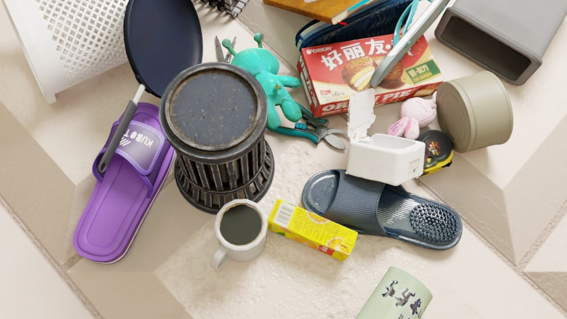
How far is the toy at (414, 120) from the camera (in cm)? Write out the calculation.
Edge pixels: (387, 133), (434, 99)
Physical size across the view ~ 10.1 cm
Size in pixels = sqrt((434 - 387)**2 + (133 - 99)**2) = 58 px
Focal length ~ 520 px
Depth = focal length * physical size / size in pixels = 520 * 10.1 / 58 = 90.6 cm
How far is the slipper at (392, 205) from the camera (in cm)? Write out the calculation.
Edge pixels: (304, 188), (462, 232)
Physical size across the view ~ 25.9 cm
Size in pixels = sqrt((462 - 304)**2 + (232 - 188)**2) = 164 px
Depth = focal length * physical size / size in pixels = 520 * 25.9 / 164 = 82.1 cm
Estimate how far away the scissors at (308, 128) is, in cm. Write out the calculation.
Edge pixels: (271, 129), (345, 148)
Physical size across the view ~ 13.2 cm
Size in pixels = sqrt((345 - 271)**2 + (148 - 129)**2) = 76 px
Depth = focal length * physical size / size in pixels = 520 * 13.2 / 76 = 90.3 cm
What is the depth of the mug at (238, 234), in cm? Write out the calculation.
Edge pixels: (238, 198), (238, 261)
Physical size across the view ~ 9.3 cm
Size in pixels = 261 - 198 = 63 px
Depth = focal length * physical size / size in pixels = 520 * 9.3 / 63 = 76.8 cm
